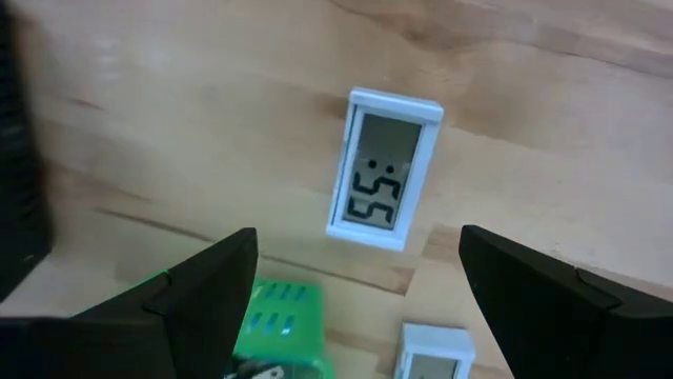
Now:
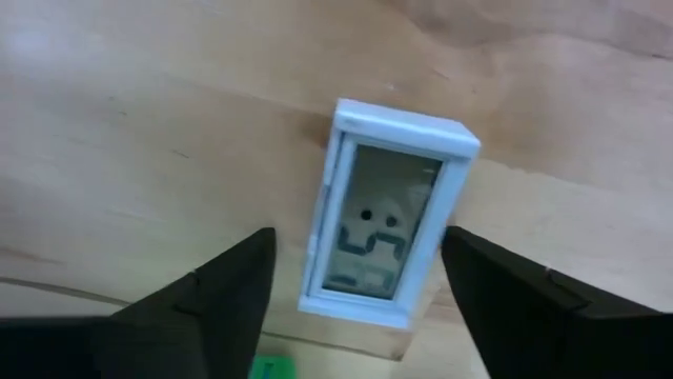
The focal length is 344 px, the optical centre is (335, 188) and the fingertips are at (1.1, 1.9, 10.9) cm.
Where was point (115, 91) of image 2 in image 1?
[213, 83]
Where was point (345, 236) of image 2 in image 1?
[358, 179]
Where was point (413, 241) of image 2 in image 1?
[406, 184]
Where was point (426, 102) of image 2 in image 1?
[413, 89]
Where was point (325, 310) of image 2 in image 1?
[344, 235]
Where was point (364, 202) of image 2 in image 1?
[370, 155]
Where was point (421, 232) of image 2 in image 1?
[410, 176]
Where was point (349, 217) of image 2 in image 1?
[361, 165]
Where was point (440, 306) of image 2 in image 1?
[433, 247]
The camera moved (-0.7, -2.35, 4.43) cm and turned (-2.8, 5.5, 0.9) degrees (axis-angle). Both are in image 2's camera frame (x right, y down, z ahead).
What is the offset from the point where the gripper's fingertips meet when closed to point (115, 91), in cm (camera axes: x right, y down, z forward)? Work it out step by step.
Same point in image 1: (213, 83)
Lens distortion: small
Without the rotation = (213, 83) rotated by (2.8, -5.5, -0.9) degrees = (170, 62)
Parallax in x = 170 - 115 = 55 px
Pixels from centre = 170 - 335 = -165 px
Depth = (focal length * move right - pixels from centre * move ahead) / parallax = (344 * (-0.7) - (-165) * 4.43) / 55 = (-240.8 - (-730.95)) / 55 = 490.15 / 55 = 8.9 cm
Right of the camera = (x - centre x) * depth / focal length = (115 - 335) * 8.9 / 344 = -5.7 cm
Down from the camera = (y - centre y) * depth / focal length = (91 - 188) * 8.9 / 344 = -2.5 cm
Offset = (right, down, depth) - fingertips = (-5.7, -2.5, 8.9) - (1.1, 1.9, 10.9) = (-6.8, -4.4, -2.0) cm
Between the fingers? no
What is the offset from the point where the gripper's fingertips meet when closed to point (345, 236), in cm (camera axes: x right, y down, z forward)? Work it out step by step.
Same point in image 1: (358, 179)
Lens distortion: small
Without the rotation = (358, 179) rotated by (2.8, -5.5, -0.9) degrees = (325, 162)
Parallax in y = 162 - 236 = -74 px
Pixels from centre = 162 - 188 = -26 px
Depth = (focal length * move down - pixels from centre * move ahead) / parallax = (344 * (-2.35) - (-26) * 4.43) / (-74) = (-808.4 - (-115.18)) / (-74) = -693.22 / (-74) = 9.4 cm
Right of the camera = (x - centre x) * depth / focal length = (345 - 335) * 9.4 / 344 = 0.3 cm
Down from the camera = (y - centre y) * depth / focal length = (236 - 188) * 9.4 / 344 = 1.3 cm
Offset = (right, down, depth) - fingertips = (0.3, 1.3, 9.4) - (1.1, 1.9, 10.9) = (-0.8, -0.6, -1.5) cm
Between the fingers? maybe
